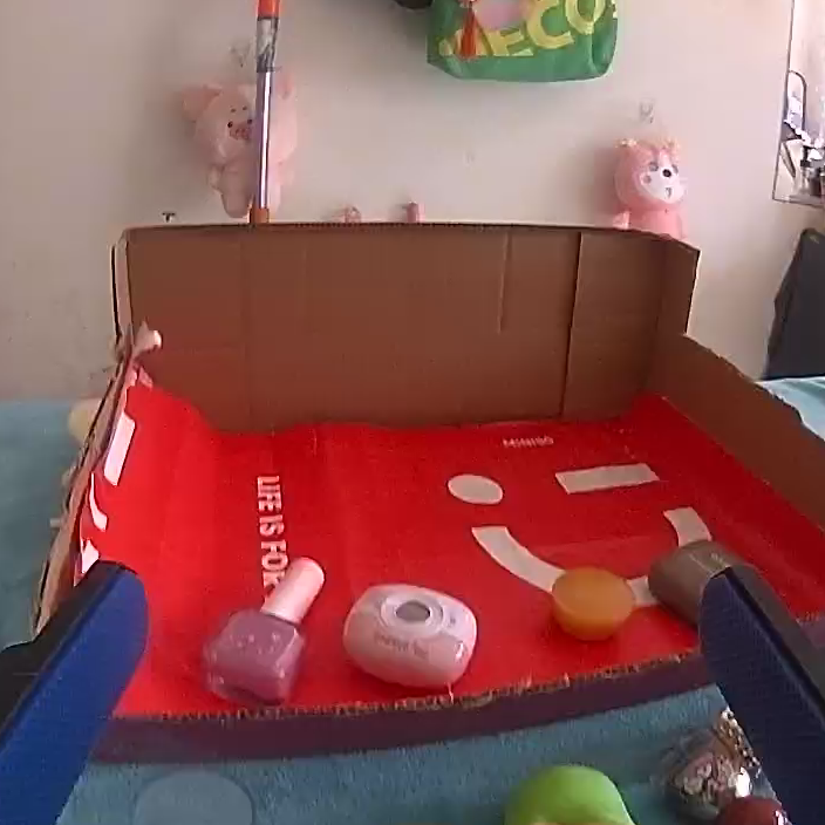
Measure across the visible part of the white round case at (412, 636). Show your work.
Real size ≈ 5.2 cm
Edge pixels: (344, 620), (474, 652)
Apparent size = sqrt((474 - 344)^2 + (652 - 620)^2) = 134 px
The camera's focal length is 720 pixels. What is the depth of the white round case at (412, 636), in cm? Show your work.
Depth = focal length * real size / apparent size = 720 * 5.2 / 134 = 27.9 cm
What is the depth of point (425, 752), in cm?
24.0
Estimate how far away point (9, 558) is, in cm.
31.7
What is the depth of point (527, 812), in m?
0.19
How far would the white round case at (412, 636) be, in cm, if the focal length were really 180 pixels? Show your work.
Depth = focal length * real size / apparent size = 180 * 5.2 / 134 = 7.0 cm
